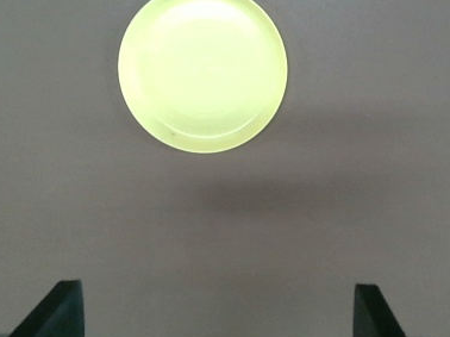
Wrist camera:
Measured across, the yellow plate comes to 7.4 inches.
